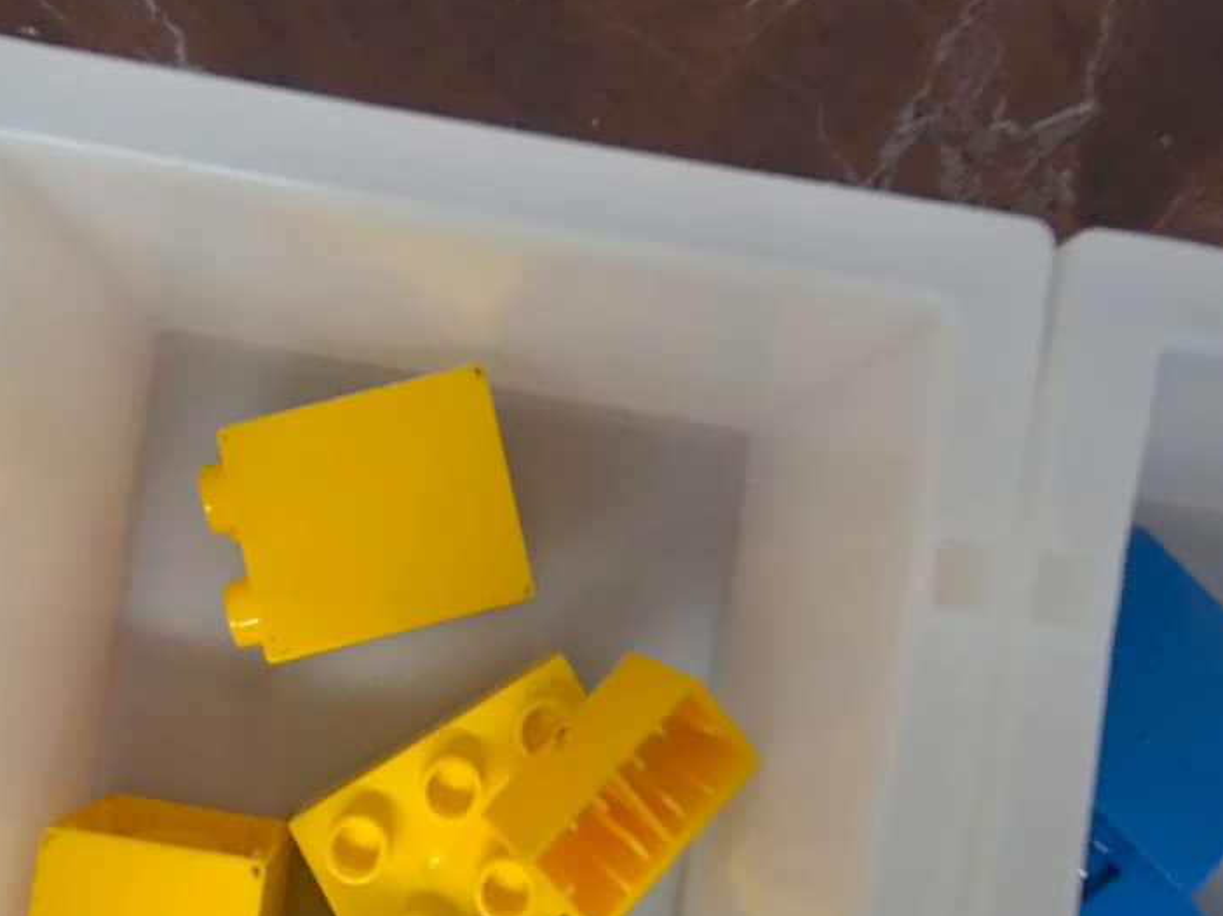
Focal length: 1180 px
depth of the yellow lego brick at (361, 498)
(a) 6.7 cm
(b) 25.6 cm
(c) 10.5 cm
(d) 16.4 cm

(d) 16.4 cm

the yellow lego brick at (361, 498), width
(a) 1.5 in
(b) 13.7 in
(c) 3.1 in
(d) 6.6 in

(a) 1.5 in

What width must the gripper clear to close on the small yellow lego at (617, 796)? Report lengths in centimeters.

2.1 cm

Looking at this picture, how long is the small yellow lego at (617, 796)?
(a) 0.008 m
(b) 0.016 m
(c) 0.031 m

(c) 0.031 m

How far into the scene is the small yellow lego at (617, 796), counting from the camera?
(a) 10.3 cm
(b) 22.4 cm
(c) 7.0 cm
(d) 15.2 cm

(d) 15.2 cm

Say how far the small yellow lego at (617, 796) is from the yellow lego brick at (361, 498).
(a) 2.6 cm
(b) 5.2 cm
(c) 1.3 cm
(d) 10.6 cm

(b) 5.2 cm

